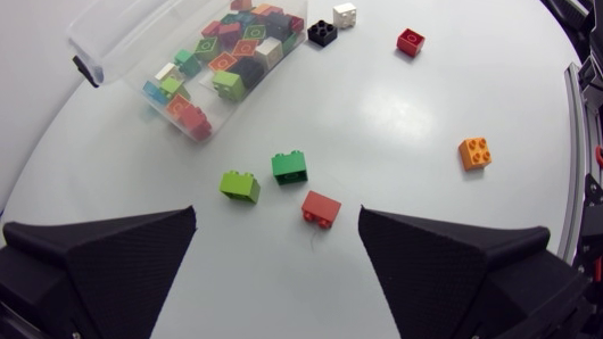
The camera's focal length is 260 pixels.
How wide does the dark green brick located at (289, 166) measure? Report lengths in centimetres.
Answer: 3.2 cm
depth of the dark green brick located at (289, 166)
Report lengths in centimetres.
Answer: 24.4 cm
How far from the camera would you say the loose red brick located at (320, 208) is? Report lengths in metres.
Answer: 0.222 m
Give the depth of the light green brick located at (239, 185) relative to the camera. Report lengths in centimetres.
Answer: 24.4 cm
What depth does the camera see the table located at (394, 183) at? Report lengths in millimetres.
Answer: 249 mm
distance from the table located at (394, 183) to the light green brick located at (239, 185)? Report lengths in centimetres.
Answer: 15.9 cm
